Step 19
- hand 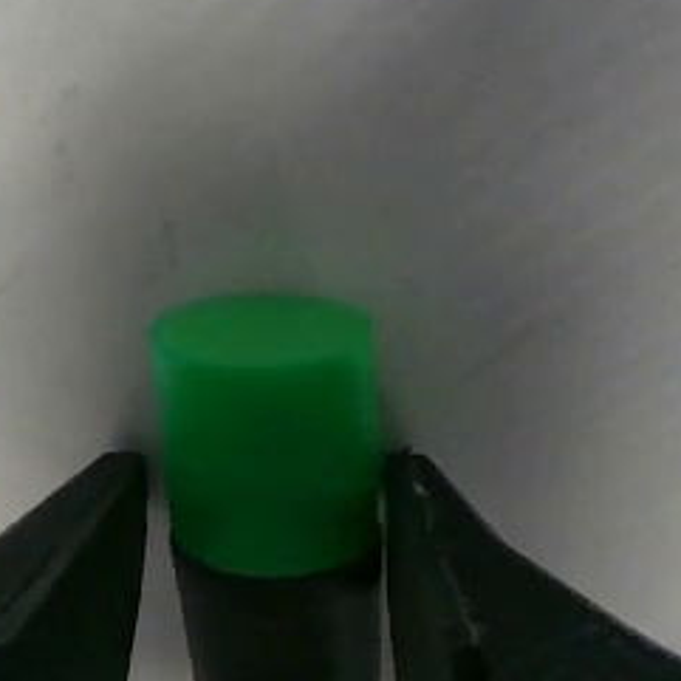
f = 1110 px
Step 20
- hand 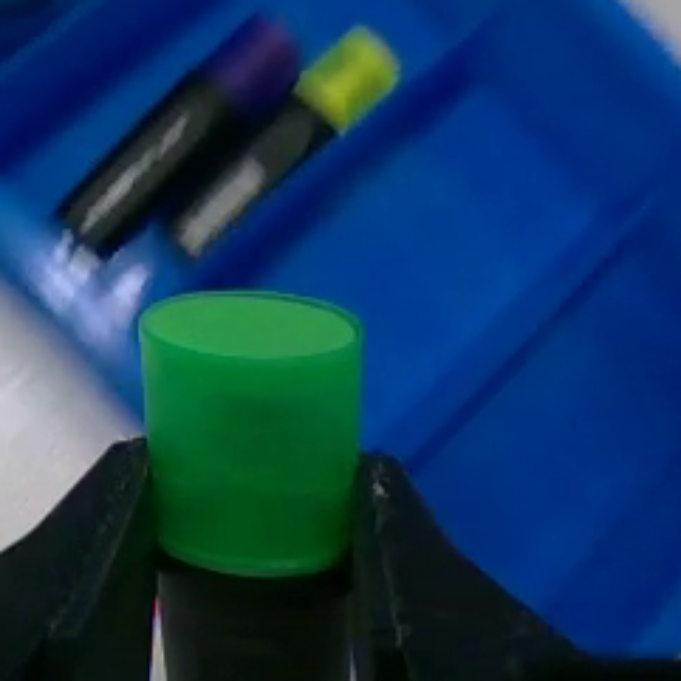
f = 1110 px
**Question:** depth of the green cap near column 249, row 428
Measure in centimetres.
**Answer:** 12.7 centimetres

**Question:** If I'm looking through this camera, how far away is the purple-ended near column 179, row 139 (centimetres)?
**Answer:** 37.5 centimetres

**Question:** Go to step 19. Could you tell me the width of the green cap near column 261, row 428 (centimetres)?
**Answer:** 2.7 centimetres

